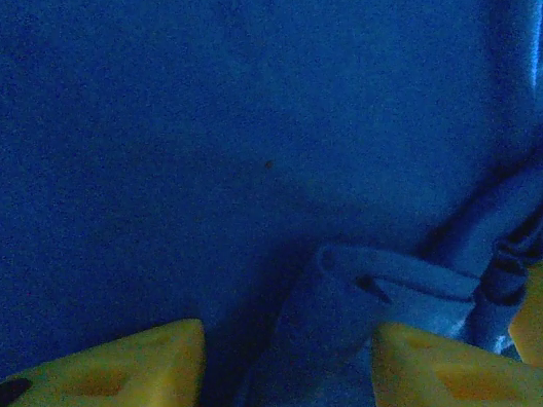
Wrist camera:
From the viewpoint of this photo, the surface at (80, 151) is 3in away.
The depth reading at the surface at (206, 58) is 3in.
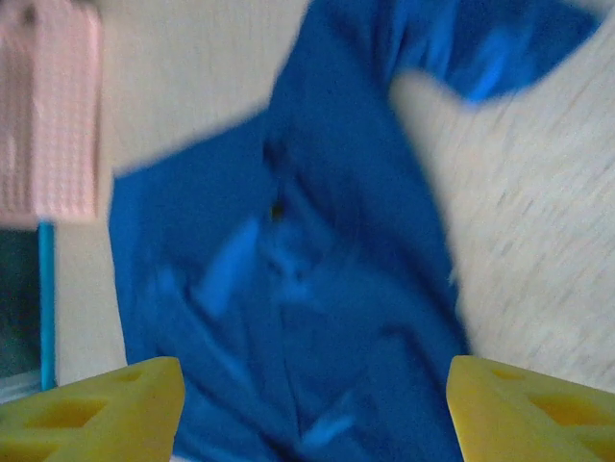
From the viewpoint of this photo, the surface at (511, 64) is 9in away.
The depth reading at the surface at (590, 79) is 9in.
